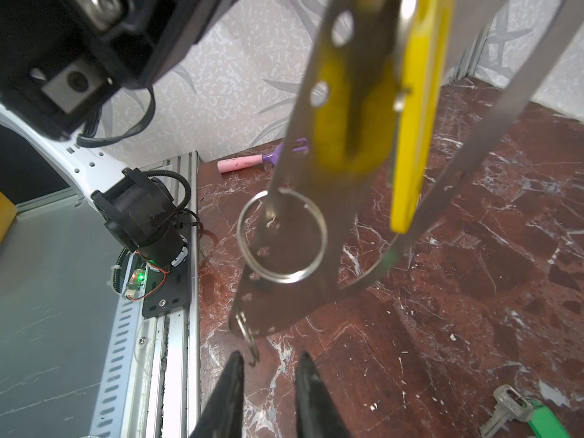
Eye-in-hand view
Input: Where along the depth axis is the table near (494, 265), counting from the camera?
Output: 33.7 cm or so.
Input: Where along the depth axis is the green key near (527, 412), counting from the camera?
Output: 24.1 cm or so.
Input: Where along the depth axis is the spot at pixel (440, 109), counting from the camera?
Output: 58.6 cm or so.
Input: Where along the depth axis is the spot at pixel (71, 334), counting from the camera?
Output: 33.7 cm or so.
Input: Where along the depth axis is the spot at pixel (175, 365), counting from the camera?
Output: 29.8 cm or so.
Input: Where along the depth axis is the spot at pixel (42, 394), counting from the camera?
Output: 28.6 cm or so.
